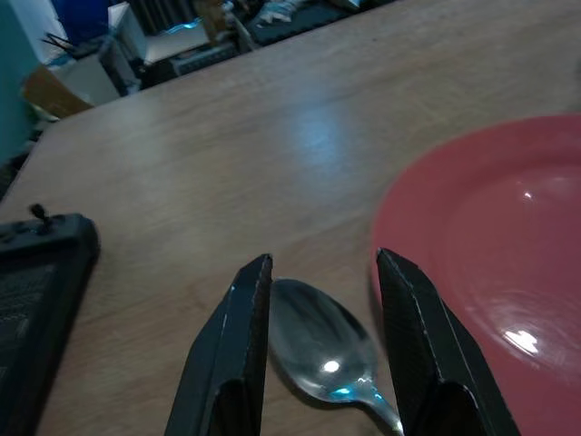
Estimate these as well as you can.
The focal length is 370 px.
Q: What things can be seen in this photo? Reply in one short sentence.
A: A metal spoon, a red plate and a black device sit on a wooden table, with the gripper's fingers in front and clutter behind.
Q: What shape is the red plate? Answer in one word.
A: Round
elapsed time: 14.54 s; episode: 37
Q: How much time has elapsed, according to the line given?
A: 14.54 seconds
Q: please estimate depth for the spot at (267, 275)
A: Around 0.099 metres.
Q: Measure the spot at (261, 173) to the spoon at (322, 349), straight line.
A: Around 0.179 metres.
Q: Find the distance between the spoon at (322, 349) and the camera.
A: Around 0.167 metres.
Q: Tell me if the spot at (182, 247) is beyond 0.5 metres from the camera. True or false?
A: False.
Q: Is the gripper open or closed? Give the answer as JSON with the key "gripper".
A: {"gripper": "open"}
